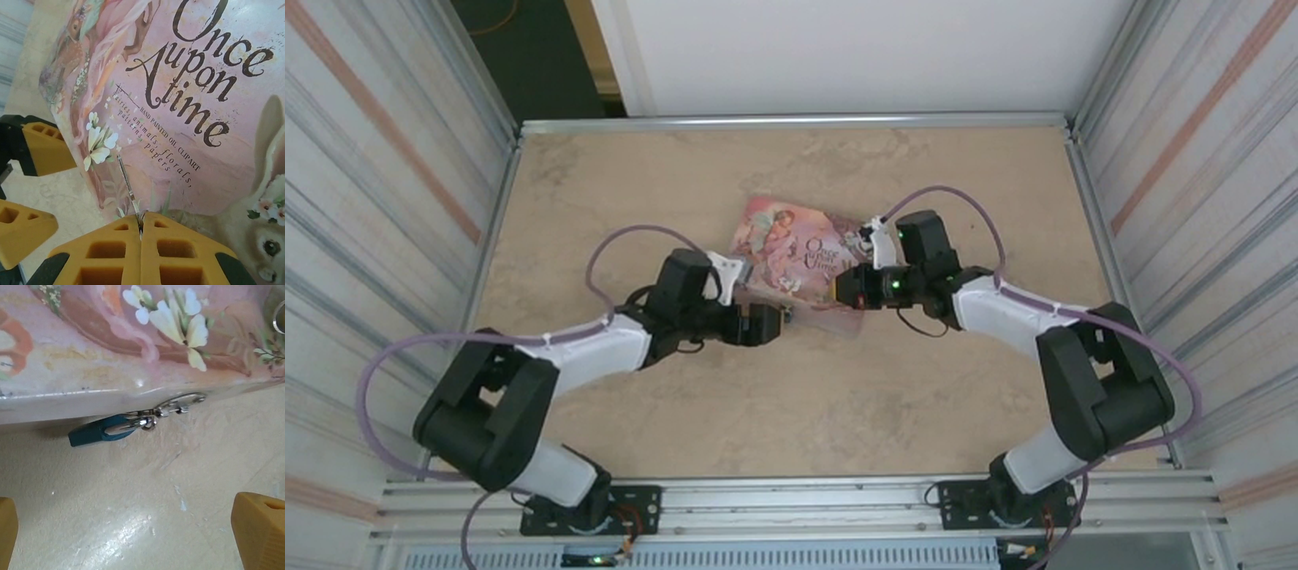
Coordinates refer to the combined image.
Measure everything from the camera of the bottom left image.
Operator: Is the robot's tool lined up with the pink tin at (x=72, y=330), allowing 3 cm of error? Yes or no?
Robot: no
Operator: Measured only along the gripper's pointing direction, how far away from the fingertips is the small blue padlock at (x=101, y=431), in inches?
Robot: 1.4 in
